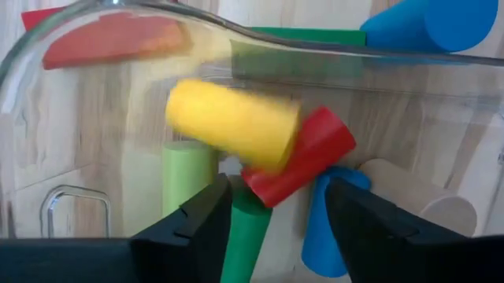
The sideways and vertical offset from the gripper's axis to the tan cylinder @ <421, 200> is 66 mm right and 9 mm down.
The green bar @ <315, 35> is located 86 mm from the end effector's fingertips.
In the wrist camera image, the vertical offset of the bigger blue cylinder @ <429, 23> from the gripper's pointing line is 66 mm up.
Relative to the gripper, the yellow cylinder @ <232, 123> is on the left.
For the TCP to aim directly at the red cylinder @ <303, 155>, the required in-plane correction is 14 mm right and 8 mm up.
To face the yellow cylinder @ <232, 123> head-on, the arm should shift in its camera frame up.
